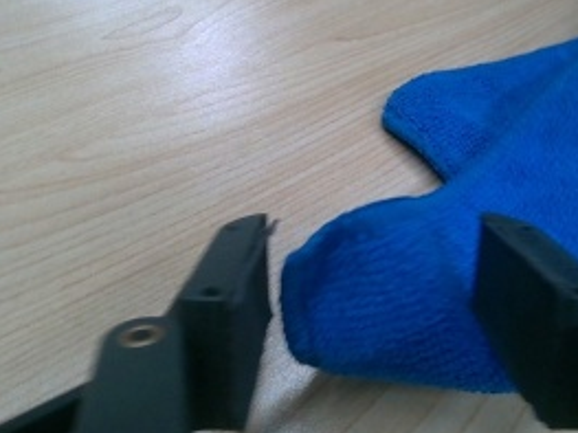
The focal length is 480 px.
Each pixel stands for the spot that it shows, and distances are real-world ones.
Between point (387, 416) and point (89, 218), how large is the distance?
0.096 metres

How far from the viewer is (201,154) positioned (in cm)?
15.5

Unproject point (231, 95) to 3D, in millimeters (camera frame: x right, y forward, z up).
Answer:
(-20, 174, 43)

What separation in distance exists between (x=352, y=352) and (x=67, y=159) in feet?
0.340

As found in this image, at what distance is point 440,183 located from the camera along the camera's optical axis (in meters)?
0.157

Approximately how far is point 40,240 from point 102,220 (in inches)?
0.63

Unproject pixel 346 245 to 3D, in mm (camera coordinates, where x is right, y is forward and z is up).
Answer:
(12, 95, -6)

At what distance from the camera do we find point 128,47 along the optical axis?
185 millimetres

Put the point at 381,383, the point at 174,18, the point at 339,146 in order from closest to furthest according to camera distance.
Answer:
the point at 381,383 < the point at 339,146 < the point at 174,18

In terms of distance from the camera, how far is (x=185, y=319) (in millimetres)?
71

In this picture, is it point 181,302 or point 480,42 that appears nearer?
point 181,302

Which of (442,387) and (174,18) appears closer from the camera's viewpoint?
(442,387)

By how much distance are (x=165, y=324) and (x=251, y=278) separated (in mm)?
16

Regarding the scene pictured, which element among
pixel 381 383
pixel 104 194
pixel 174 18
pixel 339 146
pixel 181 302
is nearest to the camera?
pixel 181 302

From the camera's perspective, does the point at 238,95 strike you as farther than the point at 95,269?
Yes

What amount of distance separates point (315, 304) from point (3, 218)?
0.093 meters

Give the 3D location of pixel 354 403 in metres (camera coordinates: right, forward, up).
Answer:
(0.016, 0.112, -0.045)

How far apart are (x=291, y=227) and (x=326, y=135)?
42mm

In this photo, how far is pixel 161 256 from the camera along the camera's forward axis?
13.2cm

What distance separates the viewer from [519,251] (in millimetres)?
77

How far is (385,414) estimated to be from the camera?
11.1 centimetres

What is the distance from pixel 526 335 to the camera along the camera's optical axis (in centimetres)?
7.4

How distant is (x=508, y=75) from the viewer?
0.604 feet
